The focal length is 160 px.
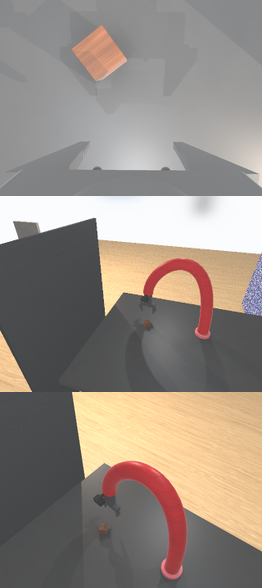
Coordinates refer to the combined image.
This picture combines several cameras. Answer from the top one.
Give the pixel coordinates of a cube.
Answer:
(99, 54)

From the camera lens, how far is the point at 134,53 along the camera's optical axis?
0.555 ft

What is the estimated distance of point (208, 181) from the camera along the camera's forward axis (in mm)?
65

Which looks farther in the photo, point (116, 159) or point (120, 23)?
point (116, 159)

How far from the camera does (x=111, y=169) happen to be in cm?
19.0

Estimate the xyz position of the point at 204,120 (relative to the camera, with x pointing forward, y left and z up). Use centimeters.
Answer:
(17.9, -8.4, -2.5)

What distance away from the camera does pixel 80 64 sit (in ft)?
0.563

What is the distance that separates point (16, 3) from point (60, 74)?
84 mm

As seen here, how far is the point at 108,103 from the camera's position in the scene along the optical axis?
0.178 metres

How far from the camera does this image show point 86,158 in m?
0.188

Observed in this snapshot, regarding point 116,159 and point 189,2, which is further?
point 116,159

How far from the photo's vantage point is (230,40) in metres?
0.166

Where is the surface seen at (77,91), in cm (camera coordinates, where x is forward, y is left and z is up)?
(17.6, 6.0, 0.8)

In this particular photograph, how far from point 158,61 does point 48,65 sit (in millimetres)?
122

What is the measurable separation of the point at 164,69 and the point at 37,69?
14.1 cm

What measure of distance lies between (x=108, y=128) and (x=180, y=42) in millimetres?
125

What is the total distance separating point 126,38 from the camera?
0.167 metres
